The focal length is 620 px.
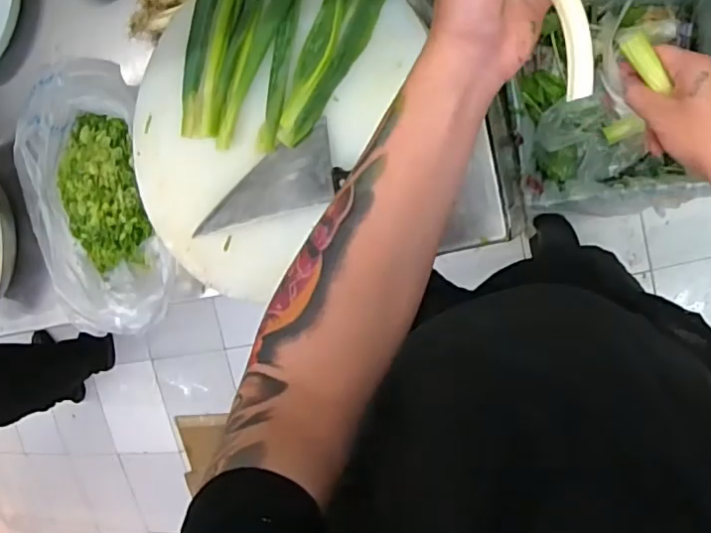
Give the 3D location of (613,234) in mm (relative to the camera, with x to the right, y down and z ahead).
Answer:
(607, -74, 1355)

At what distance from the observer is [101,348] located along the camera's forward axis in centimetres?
174.6

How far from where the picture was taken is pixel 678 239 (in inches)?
50.13

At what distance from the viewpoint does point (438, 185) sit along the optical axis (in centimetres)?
39.3

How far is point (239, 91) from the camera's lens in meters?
0.621

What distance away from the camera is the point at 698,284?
129.7 cm

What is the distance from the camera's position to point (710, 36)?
2.488ft

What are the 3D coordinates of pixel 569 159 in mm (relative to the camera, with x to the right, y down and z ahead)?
(350, -178, 958)

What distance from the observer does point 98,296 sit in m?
0.738

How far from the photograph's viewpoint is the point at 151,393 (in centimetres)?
182.7

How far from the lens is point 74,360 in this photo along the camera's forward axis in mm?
1661

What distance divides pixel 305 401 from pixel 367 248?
105 mm

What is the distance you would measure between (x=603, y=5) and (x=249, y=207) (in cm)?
68.7

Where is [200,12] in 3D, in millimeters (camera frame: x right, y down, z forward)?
(-191, -267, 630)
